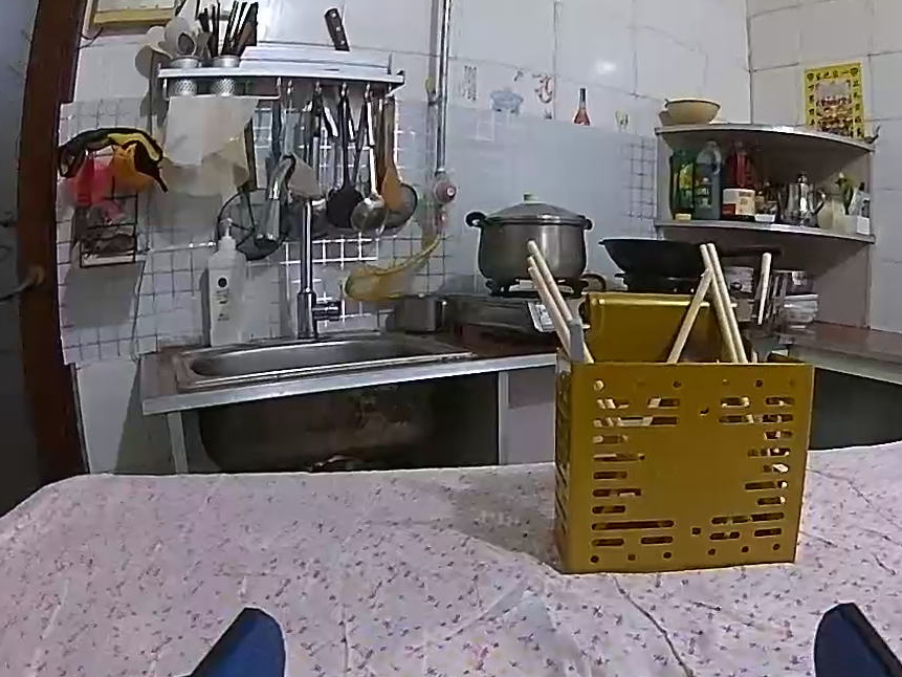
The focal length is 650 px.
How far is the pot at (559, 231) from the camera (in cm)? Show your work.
Actual size ≈ 23.7 cm
Edges: (477, 248), (584, 233)
Apparent size = √((584 − 477)² + (248 − 233)²) = 108 px
Depth = focal length × actual size / apparent size = 650 × 23.7 / 108 = 142.6 cm
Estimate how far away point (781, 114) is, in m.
2.111
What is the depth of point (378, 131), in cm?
138.2
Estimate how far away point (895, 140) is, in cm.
176.9
